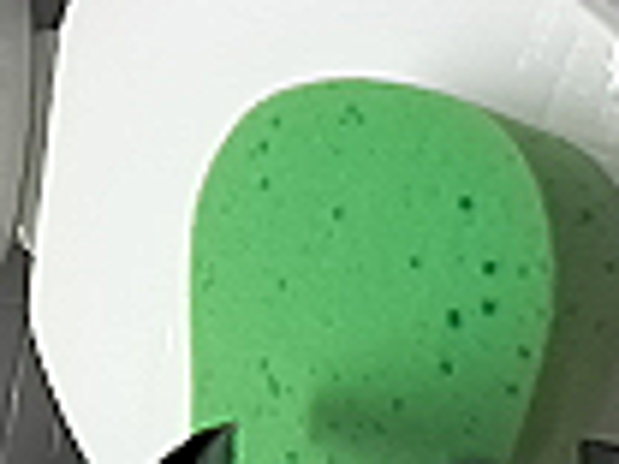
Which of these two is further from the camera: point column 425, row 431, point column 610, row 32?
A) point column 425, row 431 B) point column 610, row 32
B
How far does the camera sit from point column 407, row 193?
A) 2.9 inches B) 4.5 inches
B
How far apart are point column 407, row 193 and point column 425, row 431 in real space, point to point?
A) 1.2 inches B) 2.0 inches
B
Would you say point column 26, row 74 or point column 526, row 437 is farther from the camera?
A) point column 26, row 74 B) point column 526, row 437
A
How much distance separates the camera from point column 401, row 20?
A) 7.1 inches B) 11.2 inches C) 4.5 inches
A
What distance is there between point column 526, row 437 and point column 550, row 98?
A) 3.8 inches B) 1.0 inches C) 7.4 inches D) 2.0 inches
A
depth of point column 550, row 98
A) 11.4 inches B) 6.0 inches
B
